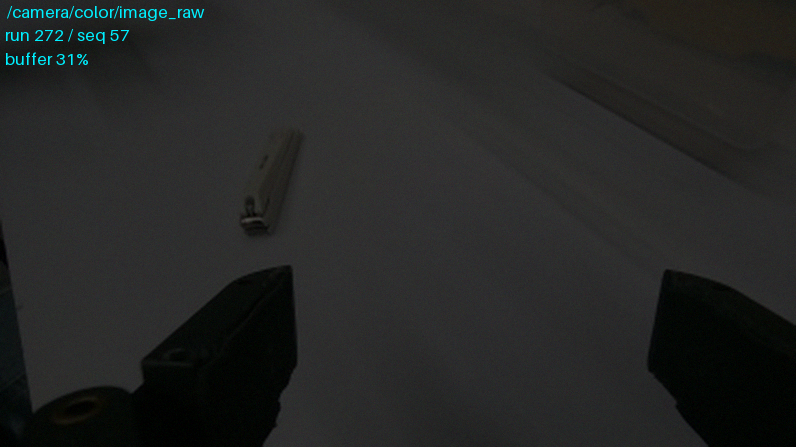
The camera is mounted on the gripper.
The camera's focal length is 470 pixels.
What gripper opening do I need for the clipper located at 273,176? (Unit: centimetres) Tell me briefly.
Around 1.7 centimeters across.
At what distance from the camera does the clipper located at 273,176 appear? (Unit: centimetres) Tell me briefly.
About 21.9 centimeters from the camera.
